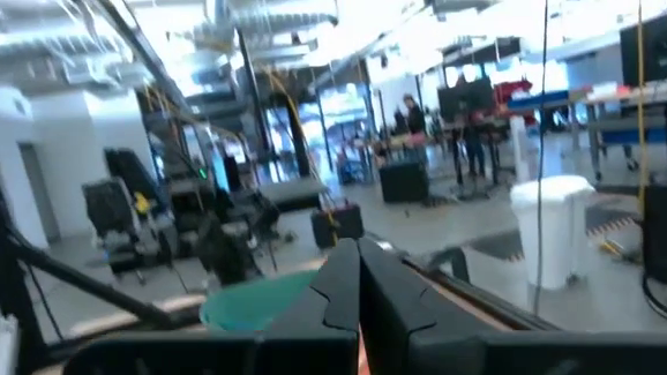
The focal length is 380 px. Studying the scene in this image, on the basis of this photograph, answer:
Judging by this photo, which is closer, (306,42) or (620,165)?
(620,165)

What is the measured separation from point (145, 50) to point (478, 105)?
366.5 cm

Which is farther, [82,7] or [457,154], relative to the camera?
[457,154]

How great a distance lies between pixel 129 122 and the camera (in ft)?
16.17

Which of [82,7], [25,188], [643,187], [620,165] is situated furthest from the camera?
[25,188]

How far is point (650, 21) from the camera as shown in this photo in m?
2.54

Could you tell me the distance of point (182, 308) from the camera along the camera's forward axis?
74.8 cm

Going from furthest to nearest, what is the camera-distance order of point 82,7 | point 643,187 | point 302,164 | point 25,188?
point 25,188
point 82,7
point 643,187
point 302,164

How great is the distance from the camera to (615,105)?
3.71 meters

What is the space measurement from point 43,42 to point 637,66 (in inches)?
215.84

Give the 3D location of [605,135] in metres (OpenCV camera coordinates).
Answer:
(2.881, -0.551, 4.008)

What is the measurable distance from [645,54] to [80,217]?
608.7 cm

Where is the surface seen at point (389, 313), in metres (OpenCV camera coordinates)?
(0.011, 0.025, 0.075)

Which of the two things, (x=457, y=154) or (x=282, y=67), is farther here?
(x=282, y=67)

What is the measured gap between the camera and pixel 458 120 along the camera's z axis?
434.8 centimetres

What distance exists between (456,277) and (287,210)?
0.68 m

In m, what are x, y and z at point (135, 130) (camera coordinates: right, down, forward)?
(-2.656, -0.760, 4.962)

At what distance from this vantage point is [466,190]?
4481 mm

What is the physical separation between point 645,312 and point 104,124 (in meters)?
5.65

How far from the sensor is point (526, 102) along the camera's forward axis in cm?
414.9

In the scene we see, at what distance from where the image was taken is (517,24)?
4.92 meters

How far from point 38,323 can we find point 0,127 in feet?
17.22

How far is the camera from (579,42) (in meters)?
4.47
